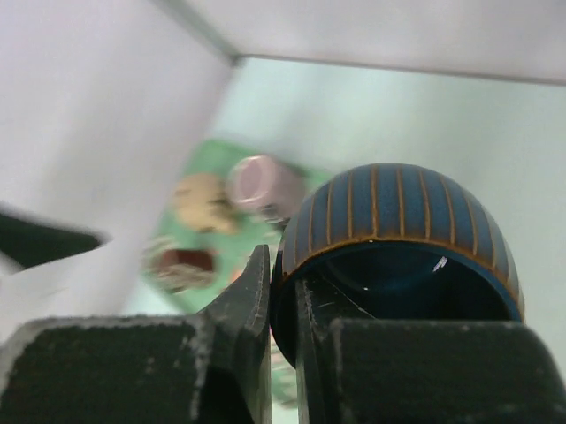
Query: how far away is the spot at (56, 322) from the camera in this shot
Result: Around 1.4in.
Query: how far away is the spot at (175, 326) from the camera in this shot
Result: Around 1.3in.
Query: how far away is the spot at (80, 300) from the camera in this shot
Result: Around 28.6in.
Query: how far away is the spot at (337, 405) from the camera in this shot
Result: Around 1.2in.
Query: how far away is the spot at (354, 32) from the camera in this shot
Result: Around 18.7in.
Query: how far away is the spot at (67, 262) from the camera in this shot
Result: Around 26.7in.
